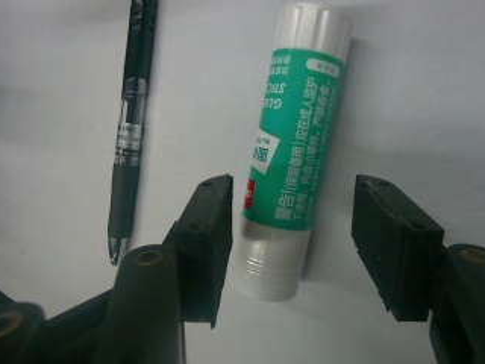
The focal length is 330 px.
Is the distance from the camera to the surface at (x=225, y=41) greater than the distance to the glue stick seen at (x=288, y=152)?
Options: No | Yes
Yes
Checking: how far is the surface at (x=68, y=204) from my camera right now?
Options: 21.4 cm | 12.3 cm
21.4 cm
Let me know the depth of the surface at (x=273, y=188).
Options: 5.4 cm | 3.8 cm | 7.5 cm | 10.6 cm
10.6 cm
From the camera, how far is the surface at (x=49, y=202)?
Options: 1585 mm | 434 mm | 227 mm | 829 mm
227 mm
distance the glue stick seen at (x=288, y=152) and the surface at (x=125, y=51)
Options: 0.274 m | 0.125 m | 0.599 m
0.125 m
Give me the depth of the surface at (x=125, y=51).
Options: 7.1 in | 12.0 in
7.1 in
